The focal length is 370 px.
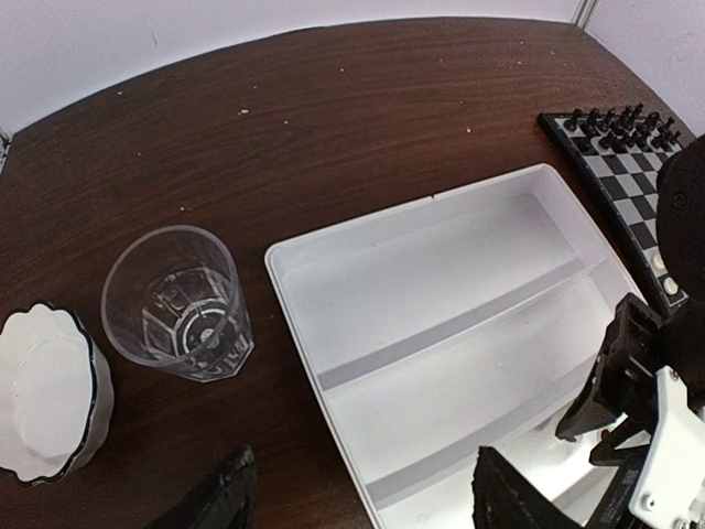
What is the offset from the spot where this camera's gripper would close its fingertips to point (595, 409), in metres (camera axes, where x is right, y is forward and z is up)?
(0.128, 0.075, -0.021)

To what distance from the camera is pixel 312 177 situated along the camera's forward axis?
335 mm

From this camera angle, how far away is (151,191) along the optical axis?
322 mm

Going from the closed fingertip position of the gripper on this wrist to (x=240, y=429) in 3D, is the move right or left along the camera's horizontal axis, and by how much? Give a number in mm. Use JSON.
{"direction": "left", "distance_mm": 85}

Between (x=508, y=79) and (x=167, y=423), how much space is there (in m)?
0.557

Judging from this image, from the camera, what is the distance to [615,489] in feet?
0.391

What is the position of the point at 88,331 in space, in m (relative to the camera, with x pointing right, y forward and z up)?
(-0.231, 0.253, -0.047)

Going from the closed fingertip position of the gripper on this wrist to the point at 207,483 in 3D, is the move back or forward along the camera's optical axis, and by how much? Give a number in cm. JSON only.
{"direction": "back", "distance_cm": 2.3}

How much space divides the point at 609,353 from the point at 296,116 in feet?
1.191

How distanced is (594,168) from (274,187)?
34.7cm

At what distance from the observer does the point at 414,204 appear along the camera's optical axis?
0.939 ft

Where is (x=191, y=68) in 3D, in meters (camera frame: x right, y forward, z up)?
(-0.236, 0.421, 0.285)

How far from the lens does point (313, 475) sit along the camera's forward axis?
222 mm

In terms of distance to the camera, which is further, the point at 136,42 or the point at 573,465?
the point at 136,42

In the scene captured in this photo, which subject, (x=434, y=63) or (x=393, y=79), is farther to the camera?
(x=434, y=63)

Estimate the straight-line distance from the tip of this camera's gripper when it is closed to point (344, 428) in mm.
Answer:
153

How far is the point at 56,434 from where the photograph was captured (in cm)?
20.6

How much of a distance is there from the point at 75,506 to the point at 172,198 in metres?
0.285

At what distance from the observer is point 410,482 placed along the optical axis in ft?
0.727

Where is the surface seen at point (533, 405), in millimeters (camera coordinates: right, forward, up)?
(129, 248, -97)

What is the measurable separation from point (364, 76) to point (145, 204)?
296mm

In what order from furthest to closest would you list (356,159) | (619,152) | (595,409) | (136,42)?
(136,42) → (619,152) → (356,159) → (595,409)

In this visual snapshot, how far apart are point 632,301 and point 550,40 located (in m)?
0.612

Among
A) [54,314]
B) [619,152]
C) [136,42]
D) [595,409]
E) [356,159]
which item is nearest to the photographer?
[595,409]

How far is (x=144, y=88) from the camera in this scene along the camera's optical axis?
1.320 ft

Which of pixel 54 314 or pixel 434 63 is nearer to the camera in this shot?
pixel 54 314

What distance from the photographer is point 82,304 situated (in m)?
0.264
